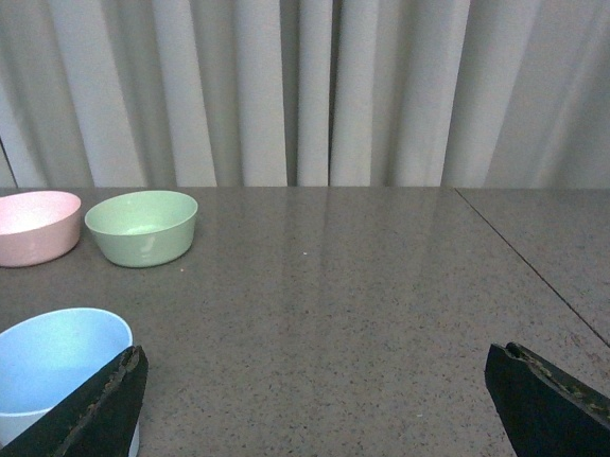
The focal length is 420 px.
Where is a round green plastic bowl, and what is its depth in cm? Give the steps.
Pixel: (135, 239)
Opposite edges: (90, 229), (193, 229)
Size in pixels = 193 - 90 = 103 px
Actual size ~ 10.6 cm
Distance = focal length * actual size / size in pixels = 420 * 10.6 / 103 = 43.2 cm
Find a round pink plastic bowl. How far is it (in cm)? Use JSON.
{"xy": [38, 233], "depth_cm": 41.5}
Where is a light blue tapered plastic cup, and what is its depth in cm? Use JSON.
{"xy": [42, 357], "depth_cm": 23.7}
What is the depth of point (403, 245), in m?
0.47
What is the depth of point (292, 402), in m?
0.28
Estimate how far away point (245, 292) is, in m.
0.39
